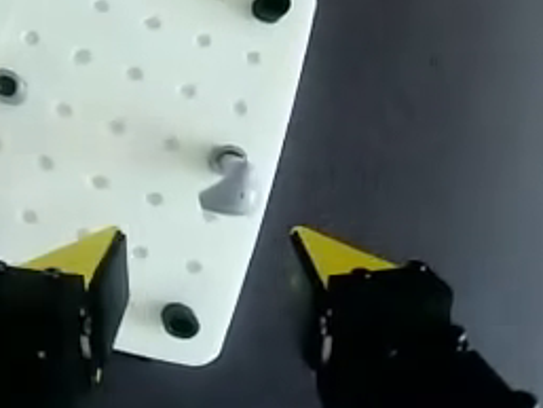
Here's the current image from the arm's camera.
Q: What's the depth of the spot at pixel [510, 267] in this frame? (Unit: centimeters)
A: 22.8 centimetres
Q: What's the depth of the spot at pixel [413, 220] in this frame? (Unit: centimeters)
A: 20.0 centimetres
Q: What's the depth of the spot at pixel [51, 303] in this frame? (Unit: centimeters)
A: 7.3 centimetres
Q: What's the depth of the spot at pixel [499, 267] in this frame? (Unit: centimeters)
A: 22.5 centimetres
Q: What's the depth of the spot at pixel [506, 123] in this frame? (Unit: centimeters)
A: 21.9 centimetres
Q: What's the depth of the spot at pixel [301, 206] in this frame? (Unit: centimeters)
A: 17.9 centimetres
